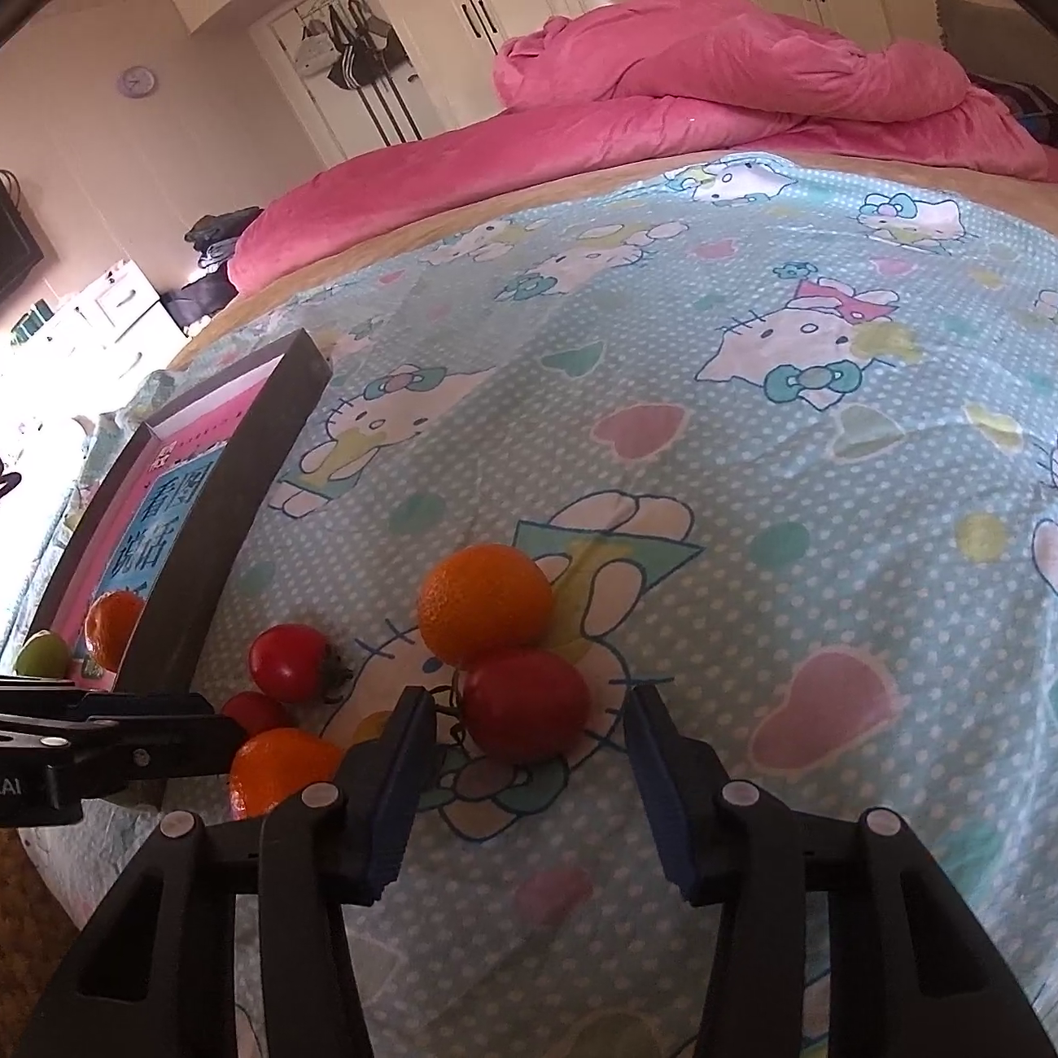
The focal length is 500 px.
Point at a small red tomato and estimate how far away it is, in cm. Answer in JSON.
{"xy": [526, 703], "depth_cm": 11.4}
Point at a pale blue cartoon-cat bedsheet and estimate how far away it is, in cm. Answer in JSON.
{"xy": [838, 461], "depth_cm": 13.8}
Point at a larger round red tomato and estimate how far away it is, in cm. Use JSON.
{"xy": [286, 659], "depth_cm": 14.9}
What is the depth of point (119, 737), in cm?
9.5
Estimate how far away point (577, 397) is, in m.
0.199
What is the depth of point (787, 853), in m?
0.058
